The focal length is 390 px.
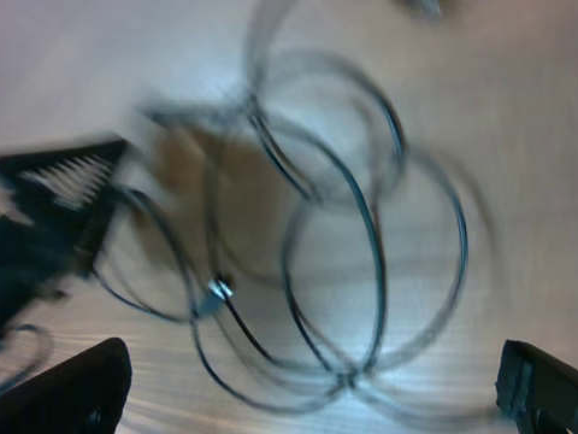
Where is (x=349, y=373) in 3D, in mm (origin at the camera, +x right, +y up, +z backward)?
(41, -104, -258)

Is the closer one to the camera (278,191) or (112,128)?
(278,191)

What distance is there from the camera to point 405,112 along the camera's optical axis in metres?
0.194

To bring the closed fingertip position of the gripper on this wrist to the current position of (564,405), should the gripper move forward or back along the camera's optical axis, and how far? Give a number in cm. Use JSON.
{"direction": "back", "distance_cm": 2.5}

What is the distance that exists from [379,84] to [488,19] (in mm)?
56

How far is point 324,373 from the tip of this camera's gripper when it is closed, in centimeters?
19.2

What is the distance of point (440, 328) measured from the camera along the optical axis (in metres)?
0.212

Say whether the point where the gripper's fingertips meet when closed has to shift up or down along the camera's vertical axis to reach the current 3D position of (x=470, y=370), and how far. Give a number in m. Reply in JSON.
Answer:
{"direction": "down", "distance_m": 0.051}

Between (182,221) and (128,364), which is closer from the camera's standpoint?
(128,364)

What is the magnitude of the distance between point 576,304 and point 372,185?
0.114m

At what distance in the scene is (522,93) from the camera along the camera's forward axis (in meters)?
0.162

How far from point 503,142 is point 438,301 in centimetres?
9.1

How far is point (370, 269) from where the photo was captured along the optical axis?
229 millimetres

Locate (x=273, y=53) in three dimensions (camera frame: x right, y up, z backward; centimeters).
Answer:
(-0.8, 9.6, -23.0)

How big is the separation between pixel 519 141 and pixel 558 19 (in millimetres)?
50

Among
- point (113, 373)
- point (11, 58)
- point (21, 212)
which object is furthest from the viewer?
point (11, 58)

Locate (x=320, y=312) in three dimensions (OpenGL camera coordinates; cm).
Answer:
(2.2, -6.4, -25.9)

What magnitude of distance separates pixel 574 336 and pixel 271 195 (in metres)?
0.183

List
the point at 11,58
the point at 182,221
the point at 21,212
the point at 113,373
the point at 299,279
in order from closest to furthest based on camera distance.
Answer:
1. the point at 113,373
2. the point at 21,212
3. the point at 299,279
4. the point at 182,221
5. the point at 11,58

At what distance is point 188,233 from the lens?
315 millimetres

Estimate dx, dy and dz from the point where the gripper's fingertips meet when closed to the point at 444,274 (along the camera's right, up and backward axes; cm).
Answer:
(7.6, 0.4, -10.8)

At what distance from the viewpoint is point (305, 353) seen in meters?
0.276

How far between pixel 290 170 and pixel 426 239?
0.301 feet

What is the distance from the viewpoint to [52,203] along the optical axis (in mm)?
230

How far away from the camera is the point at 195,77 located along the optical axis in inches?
10.60

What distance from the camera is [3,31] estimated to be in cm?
39.7

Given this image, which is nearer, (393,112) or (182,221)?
(393,112)
